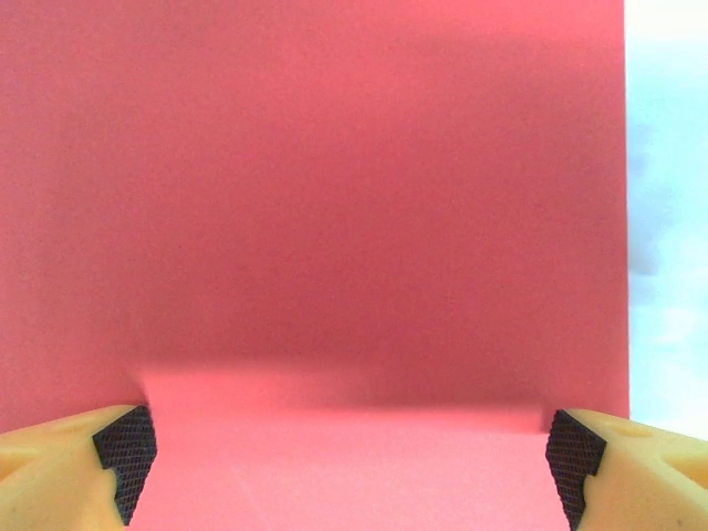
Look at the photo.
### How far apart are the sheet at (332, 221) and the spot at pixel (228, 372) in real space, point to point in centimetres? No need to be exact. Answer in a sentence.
My estimate is 4 cm.

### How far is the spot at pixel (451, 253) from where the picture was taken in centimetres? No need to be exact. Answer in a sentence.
That's 9 cm.

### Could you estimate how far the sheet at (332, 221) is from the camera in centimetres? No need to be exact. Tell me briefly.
About 8 cm.

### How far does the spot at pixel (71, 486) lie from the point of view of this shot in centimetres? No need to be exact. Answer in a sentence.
I'd estimate 7 cm.

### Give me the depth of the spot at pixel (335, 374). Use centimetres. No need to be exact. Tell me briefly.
Somewhere near 9 cm.

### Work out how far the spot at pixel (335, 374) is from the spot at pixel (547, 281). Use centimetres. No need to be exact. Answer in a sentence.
That's roughly 5 cm.

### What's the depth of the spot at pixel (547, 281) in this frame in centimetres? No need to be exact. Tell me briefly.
9 cm, roughly.

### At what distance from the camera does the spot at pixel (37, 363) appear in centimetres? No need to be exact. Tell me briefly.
9 cm, roughly.

